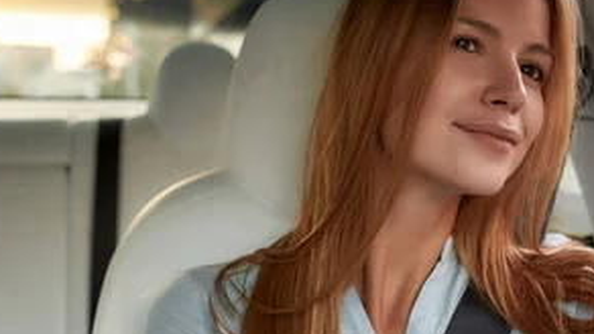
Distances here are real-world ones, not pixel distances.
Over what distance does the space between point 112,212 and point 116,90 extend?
0.51 metres

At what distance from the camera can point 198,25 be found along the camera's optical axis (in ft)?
10.1

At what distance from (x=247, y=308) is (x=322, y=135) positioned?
212 millimetres

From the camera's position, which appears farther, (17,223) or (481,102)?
(17,223)

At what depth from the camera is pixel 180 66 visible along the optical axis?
2.43 m

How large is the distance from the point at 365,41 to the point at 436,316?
0.31 metres

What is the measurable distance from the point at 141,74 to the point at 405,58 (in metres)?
1.67

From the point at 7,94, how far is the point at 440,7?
184cm

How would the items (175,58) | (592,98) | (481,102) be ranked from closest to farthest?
1. (481,102)
2. (592,98)
3. (175,58)

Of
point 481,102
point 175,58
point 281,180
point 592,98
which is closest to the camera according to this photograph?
point 481,102

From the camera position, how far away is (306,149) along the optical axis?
57.4 inches

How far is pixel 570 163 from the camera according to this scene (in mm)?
1619

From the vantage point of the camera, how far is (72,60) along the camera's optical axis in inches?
116

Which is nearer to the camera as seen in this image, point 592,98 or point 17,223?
point 592,98

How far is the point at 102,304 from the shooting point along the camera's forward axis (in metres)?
1.50

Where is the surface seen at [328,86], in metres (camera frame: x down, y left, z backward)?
(-0.09, -0.04, -1.35)

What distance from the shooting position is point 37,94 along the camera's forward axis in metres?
2.91

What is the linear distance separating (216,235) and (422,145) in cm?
36

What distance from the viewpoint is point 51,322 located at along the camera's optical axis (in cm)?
248

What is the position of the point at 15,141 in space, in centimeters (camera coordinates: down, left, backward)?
(-5, 58, -249)

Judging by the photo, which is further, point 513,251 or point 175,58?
point 175,58

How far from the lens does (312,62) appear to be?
145 cm

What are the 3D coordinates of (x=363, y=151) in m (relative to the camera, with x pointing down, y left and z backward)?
(-0.02, -0.07, -1.30)
